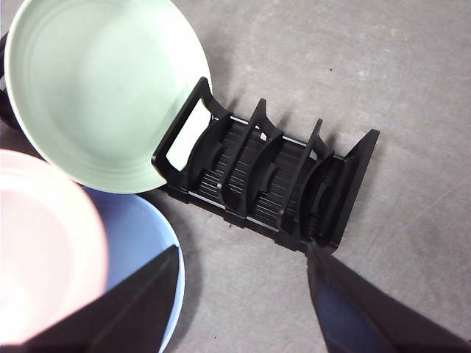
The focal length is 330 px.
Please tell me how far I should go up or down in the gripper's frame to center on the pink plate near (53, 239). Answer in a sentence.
You'd move 3.5 in down.
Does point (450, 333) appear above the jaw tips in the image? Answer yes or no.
No.
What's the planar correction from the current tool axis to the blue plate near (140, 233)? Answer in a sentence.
It's 4.2 in left and 4.3 in down.
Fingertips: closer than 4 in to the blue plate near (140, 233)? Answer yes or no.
No.
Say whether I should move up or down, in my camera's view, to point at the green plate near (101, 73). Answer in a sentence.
It's up.
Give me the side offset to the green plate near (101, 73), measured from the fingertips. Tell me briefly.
Something like 5.2 in left.
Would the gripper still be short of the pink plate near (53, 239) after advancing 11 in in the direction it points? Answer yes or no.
No.
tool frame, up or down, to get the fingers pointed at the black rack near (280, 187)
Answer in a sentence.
Go down.
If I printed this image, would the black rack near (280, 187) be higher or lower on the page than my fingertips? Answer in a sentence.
In the image, the black rack near (280, 187) appears higher than the fingertips.
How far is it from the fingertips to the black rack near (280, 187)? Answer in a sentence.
It's 9.6 in.
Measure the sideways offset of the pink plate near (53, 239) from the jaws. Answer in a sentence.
I'd say 6.6 in left.
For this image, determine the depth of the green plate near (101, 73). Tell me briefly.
Somewhere near 12.4 in.
